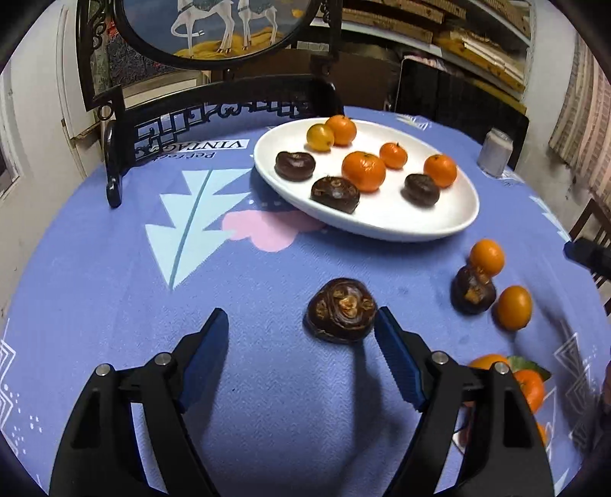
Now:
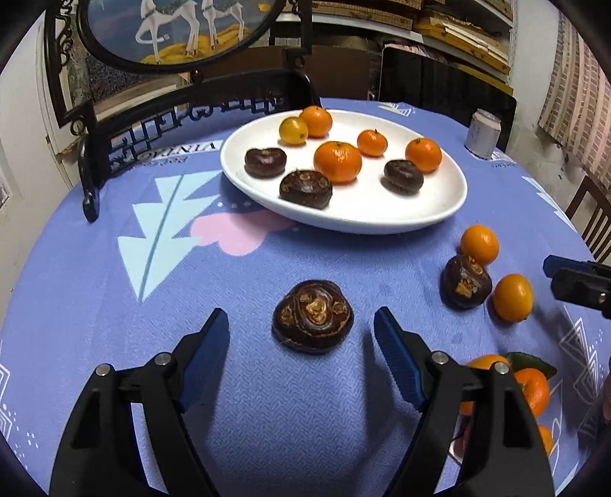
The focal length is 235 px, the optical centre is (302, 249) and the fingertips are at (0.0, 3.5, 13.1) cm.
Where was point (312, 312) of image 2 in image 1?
[345, 306]
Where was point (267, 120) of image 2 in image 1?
[295, 125]
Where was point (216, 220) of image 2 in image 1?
[248, 217]
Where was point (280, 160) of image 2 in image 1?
[310, 165]
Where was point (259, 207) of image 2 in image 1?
[290, 207]
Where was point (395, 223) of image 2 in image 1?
[413, 232]
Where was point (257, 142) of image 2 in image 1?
[286, 145]
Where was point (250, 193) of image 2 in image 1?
[284, 193]
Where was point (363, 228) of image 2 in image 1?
[386, 235]
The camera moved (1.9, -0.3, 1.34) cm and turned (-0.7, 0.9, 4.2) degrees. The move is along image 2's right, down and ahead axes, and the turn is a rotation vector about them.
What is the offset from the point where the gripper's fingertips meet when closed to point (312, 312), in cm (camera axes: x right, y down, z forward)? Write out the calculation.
In image 1: (345, 306)
Lens distortion: small
Without the rotation = (345, 306) rotated by (0.7, -0.9, -4.2) degrees = (345, 300)
Parallax in x = 345 - 312 = 33 px
Pixels from centre = 345 - 302 = 43 px
Depth = (focal length * move right - pixels from centre * move ahead) / parallax = (235 * 1.9 - 43 * 1.34) / 33 = (446.5 - 57.62) / 33 = 388.88 / 33 = 11.8 cm
Right of the camera = (x - centre x) * depth / focal length = (312 - 302) * 11.8 / 235 = 0.5 cm
Down from the camera = (y - centre y) * depth / focal length = (312 - 249) * 11.8 / 235 = 3.2 cm
Offset = (right, down, depth) - fingertips = (0.5, 3.2, 11.8) - (0.0, 3.5, 13.1) = (0.5, -0.3, -1.3) cm
Would the fingertips close on that exact spot? yes
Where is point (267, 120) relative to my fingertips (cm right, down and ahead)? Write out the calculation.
In image 1: (295, 125)
Lens distortion: too large to triangulate
Depth: about 27.1 cm
Right of the camera: about -4.6 cm
Down from the camera: about -16.8 cm
Offset = (right, down, depth) - fingertips = (-4.6, -16.8, 27.1) - (0.0, 3.5, 13.1) = (-4.6, -20.3, 14.0) cm
Would the fingertips close on that exact spot? no
